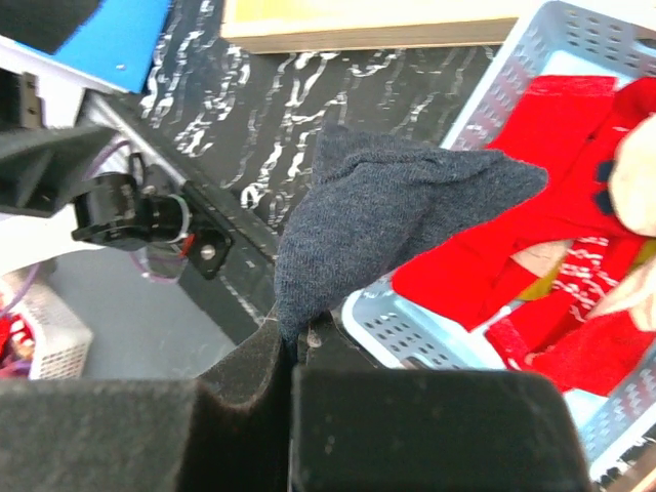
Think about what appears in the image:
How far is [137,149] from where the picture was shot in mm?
674

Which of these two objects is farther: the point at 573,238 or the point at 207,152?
the point at 207,152

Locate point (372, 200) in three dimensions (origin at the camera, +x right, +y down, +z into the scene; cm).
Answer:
(1.4, -1.4, 13.6)

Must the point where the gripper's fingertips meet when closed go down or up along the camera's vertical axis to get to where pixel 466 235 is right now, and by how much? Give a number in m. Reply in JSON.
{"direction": "up", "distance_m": 0.028}

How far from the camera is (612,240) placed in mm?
311

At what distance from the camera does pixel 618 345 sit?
0.310m

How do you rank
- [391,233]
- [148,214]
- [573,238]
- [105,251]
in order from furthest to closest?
[105,251] > [148,214] > [573,238] > [391,233]

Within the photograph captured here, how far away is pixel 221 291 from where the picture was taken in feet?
1.898

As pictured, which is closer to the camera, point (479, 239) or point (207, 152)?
point (479, 239)

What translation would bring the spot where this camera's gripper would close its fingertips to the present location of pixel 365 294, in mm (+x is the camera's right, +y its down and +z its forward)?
(41, 23, 239)

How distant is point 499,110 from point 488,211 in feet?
0.799

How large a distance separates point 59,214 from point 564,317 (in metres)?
0.512

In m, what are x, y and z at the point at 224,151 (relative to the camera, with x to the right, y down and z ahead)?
(-0.133, -0.122, 0.573)

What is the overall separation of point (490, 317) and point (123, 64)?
0.593 metres

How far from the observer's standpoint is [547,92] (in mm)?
343

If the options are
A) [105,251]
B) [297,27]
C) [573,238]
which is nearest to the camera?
[573,238]

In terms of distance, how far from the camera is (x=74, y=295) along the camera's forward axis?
0.775 metres

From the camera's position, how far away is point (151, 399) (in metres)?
0.032

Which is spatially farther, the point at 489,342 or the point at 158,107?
the point at 158,107

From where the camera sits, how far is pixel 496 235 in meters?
0.340

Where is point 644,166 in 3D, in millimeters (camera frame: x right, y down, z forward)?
(196, -49, 275)

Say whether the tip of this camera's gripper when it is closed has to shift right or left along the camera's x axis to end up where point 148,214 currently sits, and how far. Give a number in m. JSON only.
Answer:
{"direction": "left", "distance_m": 0.206}

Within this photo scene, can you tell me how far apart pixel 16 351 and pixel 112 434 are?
90.5 cm

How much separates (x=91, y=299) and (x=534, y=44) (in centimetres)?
73.4

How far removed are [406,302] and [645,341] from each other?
0.194 m

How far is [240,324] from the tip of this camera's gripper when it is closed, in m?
0.431

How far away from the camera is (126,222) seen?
0.494m
